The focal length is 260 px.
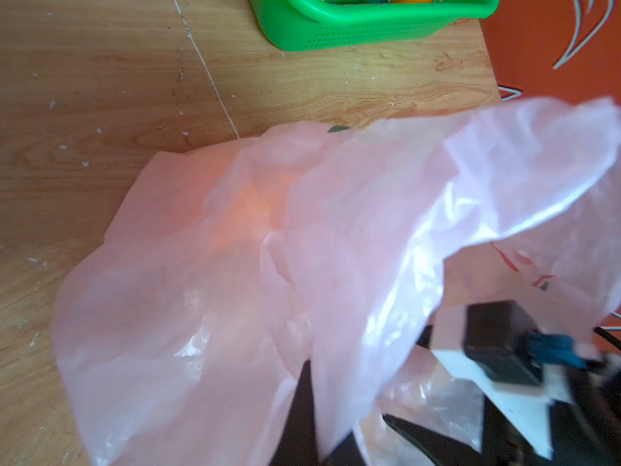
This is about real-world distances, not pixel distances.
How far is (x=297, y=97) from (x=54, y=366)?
31.3 centimetres

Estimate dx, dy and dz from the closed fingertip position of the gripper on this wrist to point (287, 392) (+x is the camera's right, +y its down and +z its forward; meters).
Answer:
(-0.020, 0.073, 0.118)

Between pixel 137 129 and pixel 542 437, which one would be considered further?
pixel 137 129

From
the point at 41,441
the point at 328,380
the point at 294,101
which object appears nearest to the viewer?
the point at 328,380

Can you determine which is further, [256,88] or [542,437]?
[256,88]

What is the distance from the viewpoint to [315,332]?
0.089 m

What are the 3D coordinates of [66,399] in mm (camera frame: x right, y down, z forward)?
(-176, 112, 192)

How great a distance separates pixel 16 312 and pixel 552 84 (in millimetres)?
835

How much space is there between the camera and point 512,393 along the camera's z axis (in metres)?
0.145

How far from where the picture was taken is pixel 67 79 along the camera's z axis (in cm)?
20.7

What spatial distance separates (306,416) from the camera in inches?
2.73

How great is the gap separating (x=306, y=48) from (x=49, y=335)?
0.344 metres

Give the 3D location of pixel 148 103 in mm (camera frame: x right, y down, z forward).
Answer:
(-145, -109, 232)

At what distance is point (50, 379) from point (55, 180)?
0.136 meters

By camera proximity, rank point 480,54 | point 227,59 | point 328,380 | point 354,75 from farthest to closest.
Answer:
point 480,54 → point 354,75 → point 227,59 → point 328,380

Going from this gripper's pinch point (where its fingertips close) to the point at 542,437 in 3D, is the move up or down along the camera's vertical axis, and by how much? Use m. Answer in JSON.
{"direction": "down", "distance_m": 0.061}

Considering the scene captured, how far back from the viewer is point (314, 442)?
63 mm

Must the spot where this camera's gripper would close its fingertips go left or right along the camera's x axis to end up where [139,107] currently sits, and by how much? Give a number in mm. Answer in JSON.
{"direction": "left", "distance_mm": 152}

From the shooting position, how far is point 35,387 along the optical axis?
18.6 centimetres

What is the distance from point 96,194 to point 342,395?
0.237 meters

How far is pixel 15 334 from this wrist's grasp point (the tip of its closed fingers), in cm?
22.3

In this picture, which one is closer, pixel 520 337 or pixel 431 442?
pixel 520 337

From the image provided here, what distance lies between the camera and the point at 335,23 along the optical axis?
0.719ft

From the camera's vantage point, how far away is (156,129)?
23.3cm

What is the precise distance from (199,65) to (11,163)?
165 mm

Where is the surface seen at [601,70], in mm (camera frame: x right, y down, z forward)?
(523, -273, 453)

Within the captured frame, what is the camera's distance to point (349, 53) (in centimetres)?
34.5
